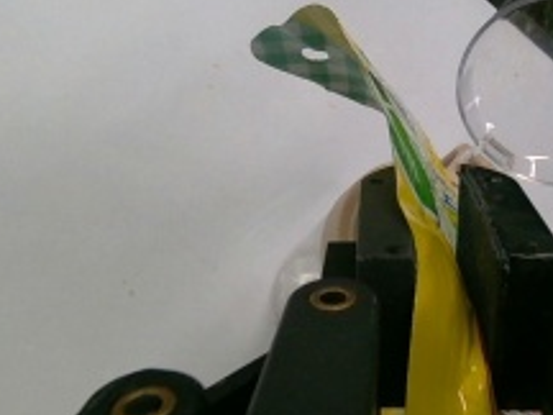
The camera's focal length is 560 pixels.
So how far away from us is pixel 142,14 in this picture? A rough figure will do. About 33 centimetres.
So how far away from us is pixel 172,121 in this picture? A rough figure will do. About 31 centimetres.
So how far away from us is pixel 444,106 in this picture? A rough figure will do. About 36 centimetres.
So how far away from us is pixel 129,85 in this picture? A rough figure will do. About 31 centimetres.
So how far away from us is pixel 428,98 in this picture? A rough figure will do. About 36 centimetres.
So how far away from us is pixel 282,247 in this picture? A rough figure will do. About 29 centimetres.
